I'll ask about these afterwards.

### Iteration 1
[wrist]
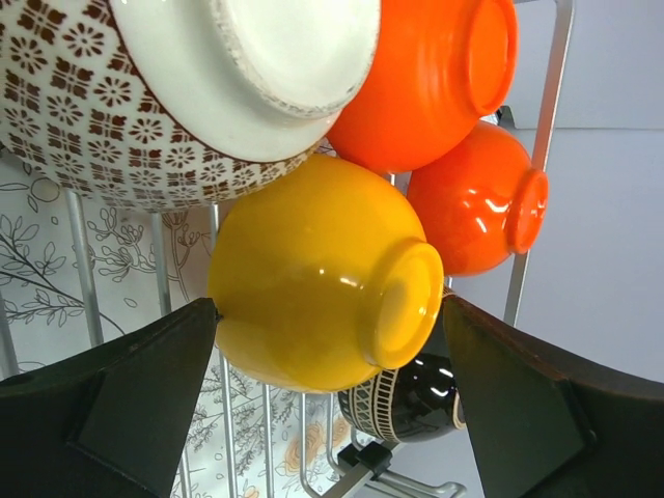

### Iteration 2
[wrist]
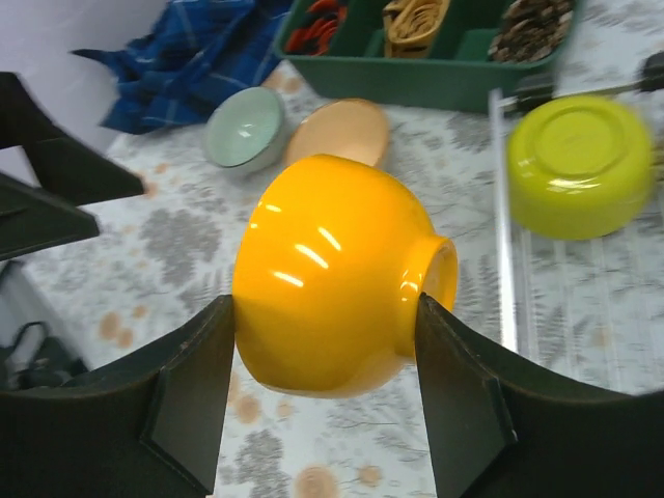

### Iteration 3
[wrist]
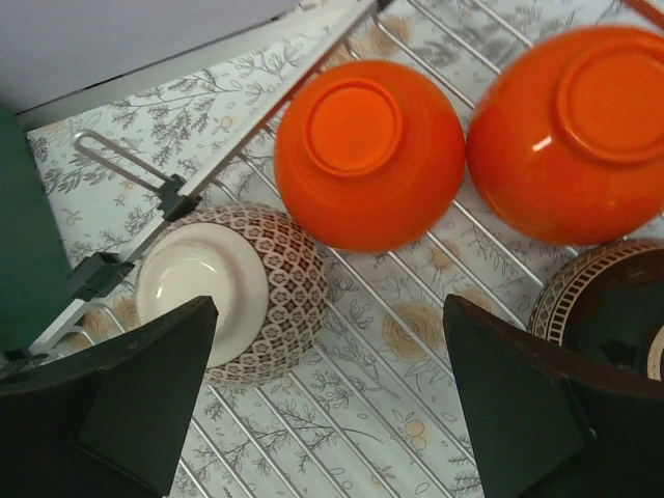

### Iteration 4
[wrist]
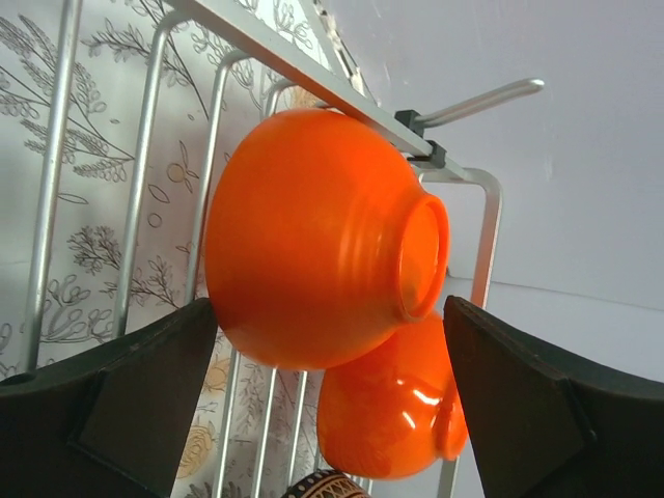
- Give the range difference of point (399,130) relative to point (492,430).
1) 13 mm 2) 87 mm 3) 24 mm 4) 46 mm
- 2) 87 mm
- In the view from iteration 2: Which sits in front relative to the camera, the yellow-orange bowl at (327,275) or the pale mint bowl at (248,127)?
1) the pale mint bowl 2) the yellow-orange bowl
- 2) the yellow-orange bowl
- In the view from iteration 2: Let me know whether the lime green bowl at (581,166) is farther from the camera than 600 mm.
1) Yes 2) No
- 2) No
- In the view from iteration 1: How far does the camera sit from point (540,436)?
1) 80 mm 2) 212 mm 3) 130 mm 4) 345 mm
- 1) 80 mm
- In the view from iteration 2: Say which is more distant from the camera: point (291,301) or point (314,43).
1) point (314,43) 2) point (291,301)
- 1) point (314,43)
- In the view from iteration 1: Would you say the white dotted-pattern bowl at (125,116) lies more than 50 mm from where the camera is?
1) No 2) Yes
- 2) Yes
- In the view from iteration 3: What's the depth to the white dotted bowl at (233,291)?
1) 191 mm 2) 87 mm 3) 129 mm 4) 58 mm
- 1) 191 mm
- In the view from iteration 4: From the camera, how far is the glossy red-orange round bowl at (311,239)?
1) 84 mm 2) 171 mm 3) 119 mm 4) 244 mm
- 3) 119 mm
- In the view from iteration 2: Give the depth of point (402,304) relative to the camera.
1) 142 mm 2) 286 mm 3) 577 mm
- 1) 142 mm
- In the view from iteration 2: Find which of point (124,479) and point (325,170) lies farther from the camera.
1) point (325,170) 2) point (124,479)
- 1) point (325,170)
